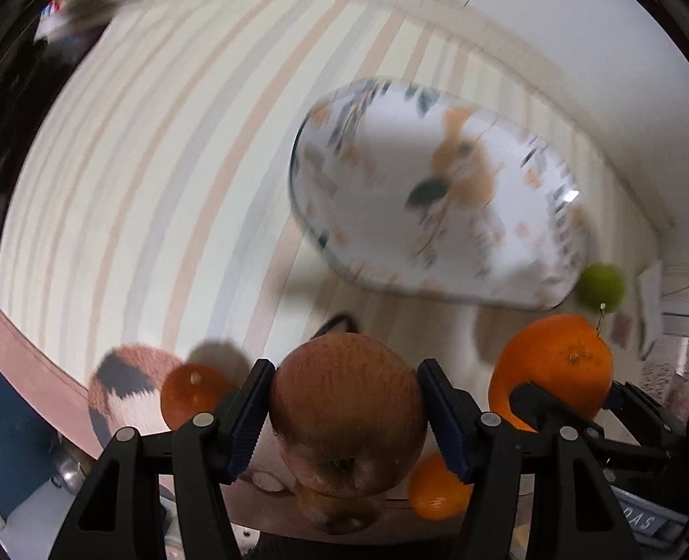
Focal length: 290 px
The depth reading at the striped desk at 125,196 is 18 cm.
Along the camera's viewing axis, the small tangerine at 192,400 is 15 cm out.
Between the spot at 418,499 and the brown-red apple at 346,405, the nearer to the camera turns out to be the brown-red apple at 346,405.
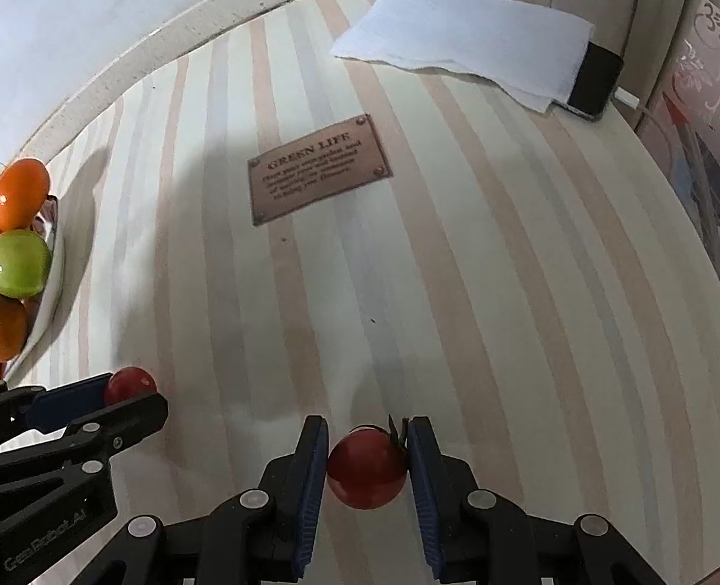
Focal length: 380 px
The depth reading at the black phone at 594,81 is 16 cm.
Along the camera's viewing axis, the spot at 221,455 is 15 cm out.
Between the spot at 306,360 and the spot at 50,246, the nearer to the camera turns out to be the spot at 306,360.
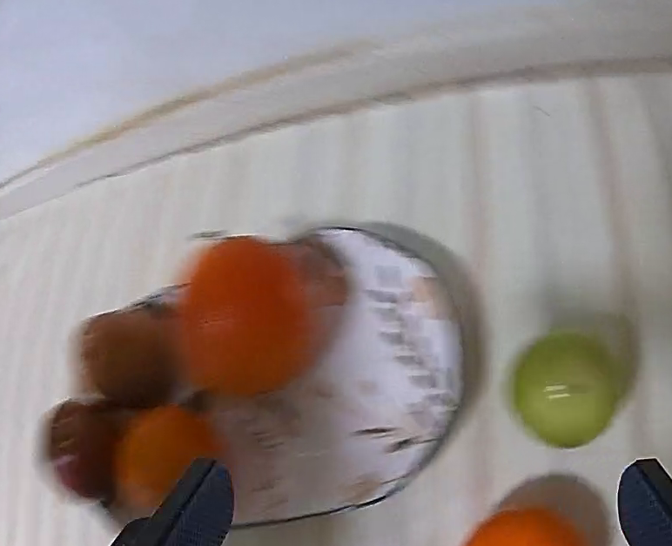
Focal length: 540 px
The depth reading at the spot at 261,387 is 27 cm.
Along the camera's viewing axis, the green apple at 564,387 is 21 cm out.
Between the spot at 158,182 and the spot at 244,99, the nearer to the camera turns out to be the spot at 244,99.
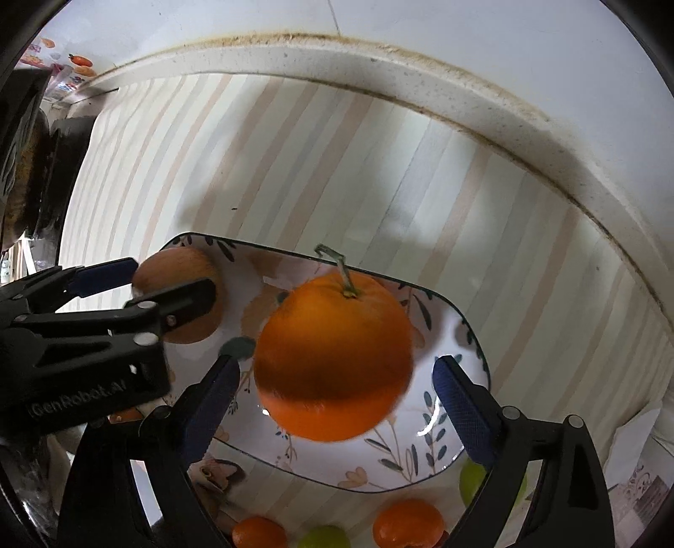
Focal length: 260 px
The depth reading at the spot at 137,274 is 13 cm.
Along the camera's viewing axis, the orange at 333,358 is 10 cm out.
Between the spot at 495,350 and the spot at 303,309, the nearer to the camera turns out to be the spot at 303,309.
